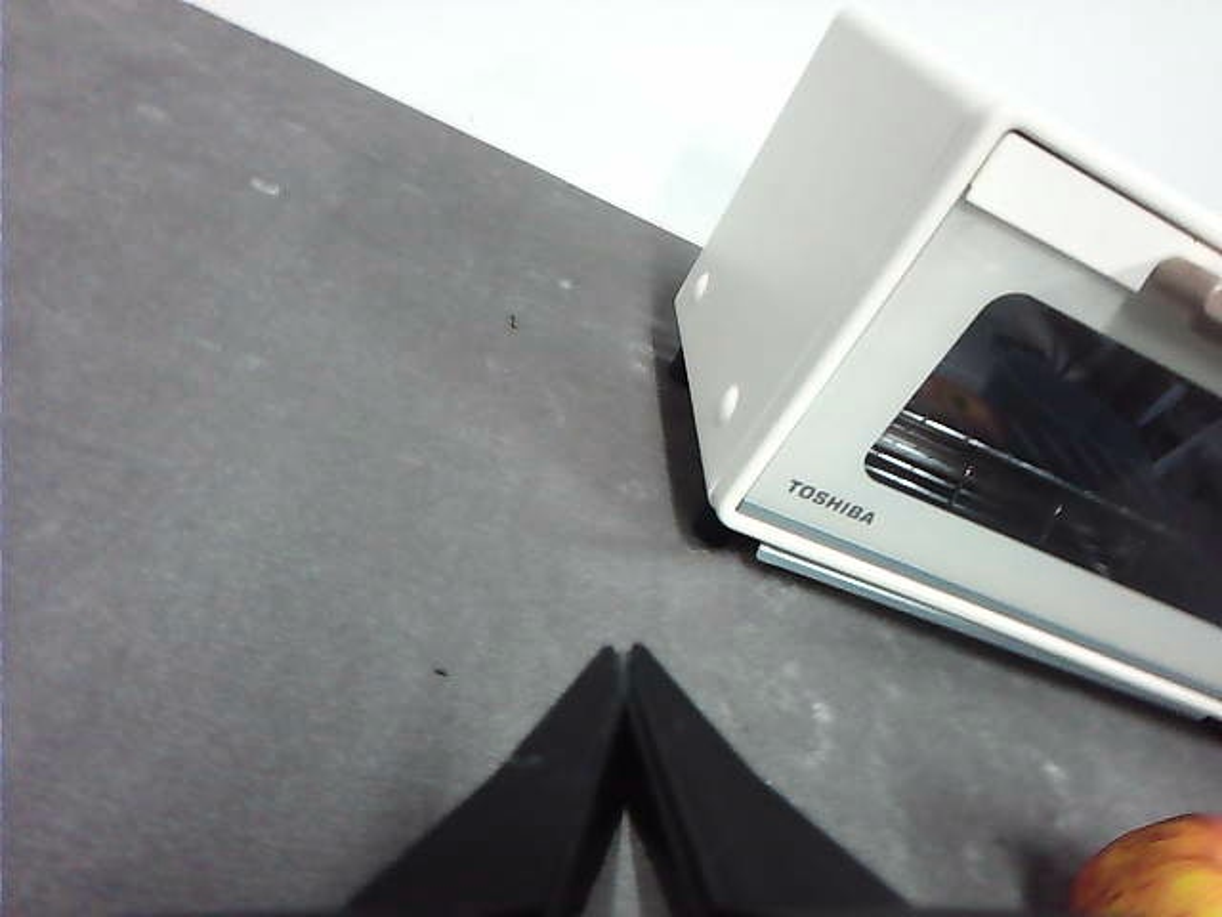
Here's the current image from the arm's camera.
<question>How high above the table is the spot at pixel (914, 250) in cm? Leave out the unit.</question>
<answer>15.8</answer>
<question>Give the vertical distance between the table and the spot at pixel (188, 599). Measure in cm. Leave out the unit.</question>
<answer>0.0</answer>
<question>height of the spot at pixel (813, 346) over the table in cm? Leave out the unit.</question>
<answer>11.0</answer>
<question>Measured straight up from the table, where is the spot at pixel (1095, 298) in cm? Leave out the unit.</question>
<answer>17.2</answer>
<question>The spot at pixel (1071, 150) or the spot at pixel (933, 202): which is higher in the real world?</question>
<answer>spot at pixel (1071, 150)</answer>
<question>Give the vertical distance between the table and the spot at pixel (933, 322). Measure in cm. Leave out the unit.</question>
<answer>14.0</answer>
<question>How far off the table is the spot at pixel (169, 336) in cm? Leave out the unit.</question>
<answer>0.0</answer>
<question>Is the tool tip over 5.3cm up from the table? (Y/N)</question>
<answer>Y</answer>
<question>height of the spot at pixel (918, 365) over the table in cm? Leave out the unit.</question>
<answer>12.3</answer>
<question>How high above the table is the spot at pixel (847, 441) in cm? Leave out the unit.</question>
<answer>8.3</answer>
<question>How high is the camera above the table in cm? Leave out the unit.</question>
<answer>20.8</answer>
